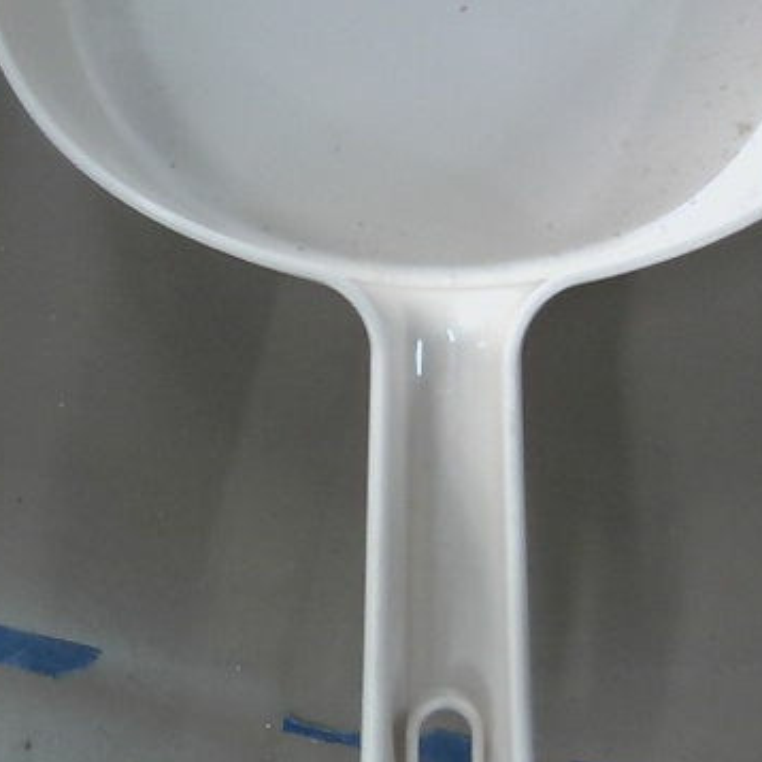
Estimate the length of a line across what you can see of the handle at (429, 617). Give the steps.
Actual size ≈ 2.7 cm
Endpoints: (367, 618), (524, 617)
Size in the image = √((524 − 367)² + (618 − 617)²) = 157 px
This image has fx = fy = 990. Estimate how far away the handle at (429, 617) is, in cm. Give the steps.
Depth = focal length × actual size ÷ size in the image = 990 × 2.7 ÷ 157 = 17.0 cm
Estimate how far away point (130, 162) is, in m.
0.247
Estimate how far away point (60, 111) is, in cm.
21.2
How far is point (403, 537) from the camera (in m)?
0.175
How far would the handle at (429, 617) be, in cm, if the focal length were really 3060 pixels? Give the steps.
Depth = focal length × actual size ÷ size in the image = 3060 × 2.7 ÷ 157 = 52.6 cm
